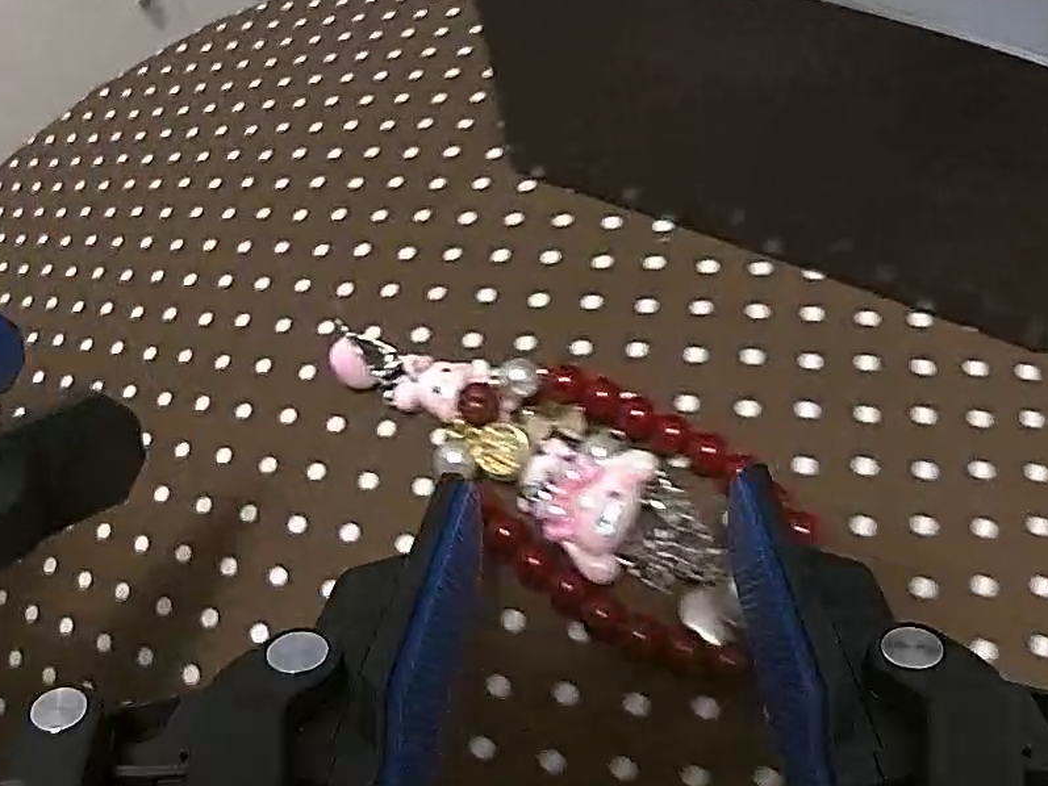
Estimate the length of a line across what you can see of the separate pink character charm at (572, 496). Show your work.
Actual size ≈ 2.2 cm
Edge pixels: (525, 477), (637, 524)
Size in the image = √((637 - 525)² + (524 - 477)²) = 121 px
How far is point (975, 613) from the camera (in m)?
0.127
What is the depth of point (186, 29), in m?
0.740
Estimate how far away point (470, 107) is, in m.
0.226
